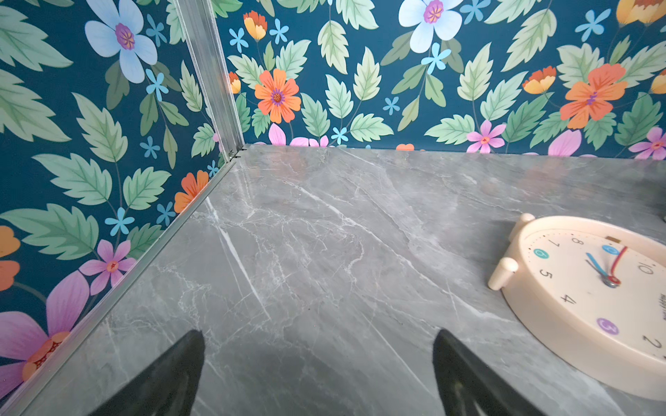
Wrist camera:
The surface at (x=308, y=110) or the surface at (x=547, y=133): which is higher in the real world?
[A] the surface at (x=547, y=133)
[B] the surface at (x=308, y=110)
B
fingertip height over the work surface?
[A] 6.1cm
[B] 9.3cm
B
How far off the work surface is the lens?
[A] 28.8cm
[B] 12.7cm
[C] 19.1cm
C
